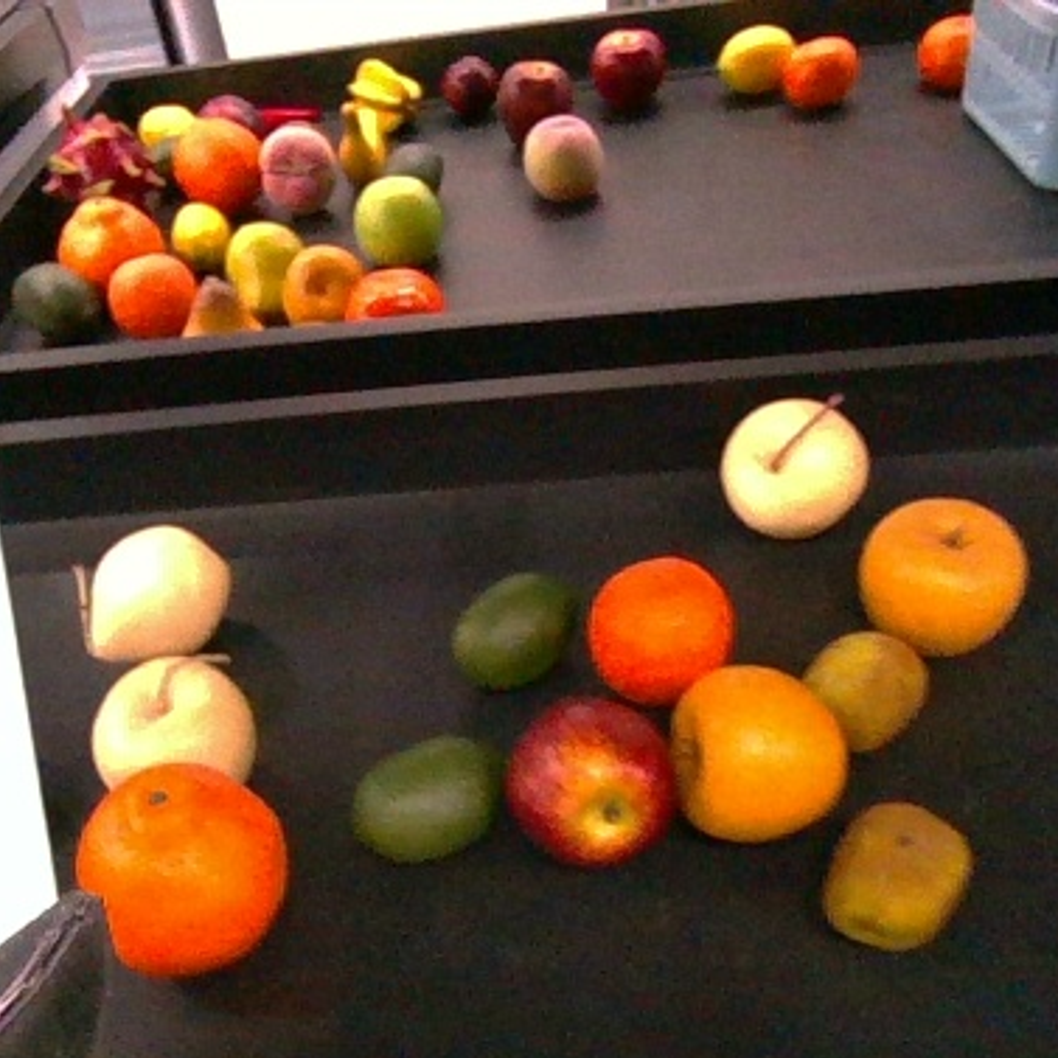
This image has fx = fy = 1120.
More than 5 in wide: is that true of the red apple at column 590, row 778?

Nope

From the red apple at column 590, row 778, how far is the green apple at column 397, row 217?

0.72 m

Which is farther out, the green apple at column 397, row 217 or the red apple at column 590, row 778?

The green apple

